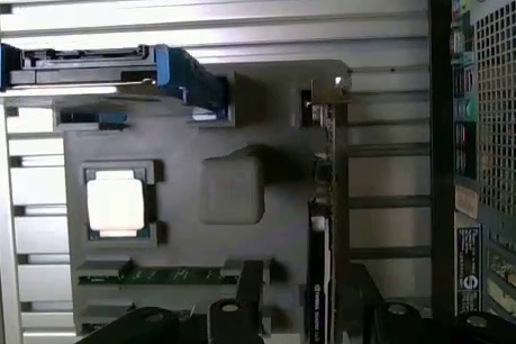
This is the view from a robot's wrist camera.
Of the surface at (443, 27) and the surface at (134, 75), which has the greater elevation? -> the surface at (134, 75)
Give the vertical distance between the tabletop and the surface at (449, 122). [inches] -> 0.7 inches
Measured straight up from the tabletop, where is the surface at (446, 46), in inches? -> 0.8 inches
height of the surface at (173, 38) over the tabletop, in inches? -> 0.0 inches
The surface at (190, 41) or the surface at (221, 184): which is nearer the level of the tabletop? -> the surface at (190, 41)
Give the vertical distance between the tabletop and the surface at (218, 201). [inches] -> 5.9 inches
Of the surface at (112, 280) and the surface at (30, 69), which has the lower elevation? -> the surface at (112, 280)
